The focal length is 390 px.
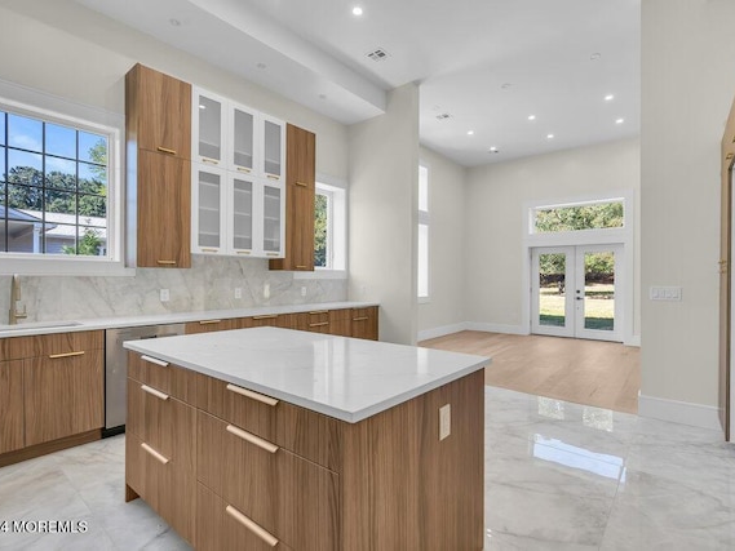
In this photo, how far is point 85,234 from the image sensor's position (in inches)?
131

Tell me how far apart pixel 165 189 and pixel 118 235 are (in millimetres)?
578

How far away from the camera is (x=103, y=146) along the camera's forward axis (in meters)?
3.40

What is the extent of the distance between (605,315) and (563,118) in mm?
3607

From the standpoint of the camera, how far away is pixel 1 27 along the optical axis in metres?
2.80

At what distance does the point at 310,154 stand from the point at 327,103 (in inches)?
34.2

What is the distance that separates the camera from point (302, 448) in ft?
3.68

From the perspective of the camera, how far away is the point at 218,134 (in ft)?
12.1

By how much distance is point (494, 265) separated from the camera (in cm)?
816

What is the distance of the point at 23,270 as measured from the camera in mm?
2846

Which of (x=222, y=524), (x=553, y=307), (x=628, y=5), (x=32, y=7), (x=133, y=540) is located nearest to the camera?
(x=222, y=524)

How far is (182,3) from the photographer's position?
3.14 m

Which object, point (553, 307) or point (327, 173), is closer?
point (327, 173)

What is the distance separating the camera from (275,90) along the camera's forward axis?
15.3 feet

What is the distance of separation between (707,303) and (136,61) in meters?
5.18

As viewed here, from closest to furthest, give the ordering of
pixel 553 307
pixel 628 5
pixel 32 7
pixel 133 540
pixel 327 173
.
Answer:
pixel 133 540 → pixel 32 7 → pixel 628 5 → pixel 327 173 → pixel 553 307

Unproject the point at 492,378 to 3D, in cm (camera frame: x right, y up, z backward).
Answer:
(146, -120, -451)

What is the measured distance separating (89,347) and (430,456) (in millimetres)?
2566

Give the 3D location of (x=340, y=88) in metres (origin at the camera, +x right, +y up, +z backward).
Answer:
(-0.31, 2.17, -4.52)

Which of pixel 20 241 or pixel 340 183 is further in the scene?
pixel 340 183

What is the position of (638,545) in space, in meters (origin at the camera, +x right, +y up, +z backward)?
(1.21, -1.20, -1.72)

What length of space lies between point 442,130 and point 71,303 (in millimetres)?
5666

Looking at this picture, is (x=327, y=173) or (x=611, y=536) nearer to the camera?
(x=611, y=536)
